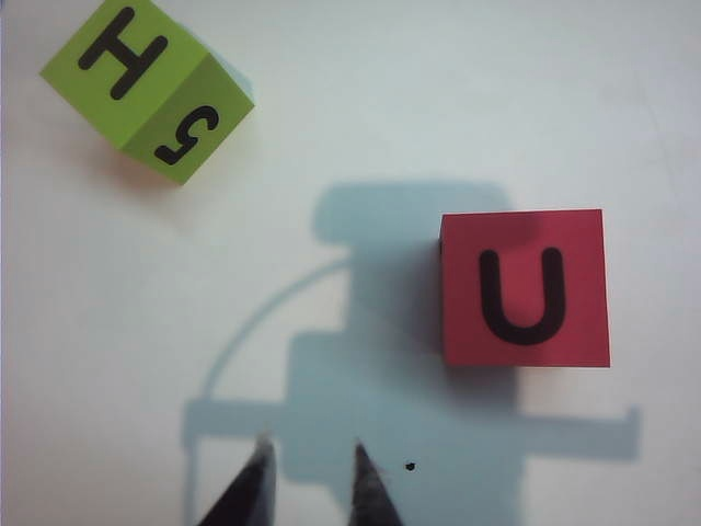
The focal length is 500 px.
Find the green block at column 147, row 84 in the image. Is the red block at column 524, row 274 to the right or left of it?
Right.
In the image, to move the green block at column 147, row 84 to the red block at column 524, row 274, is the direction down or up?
Down.
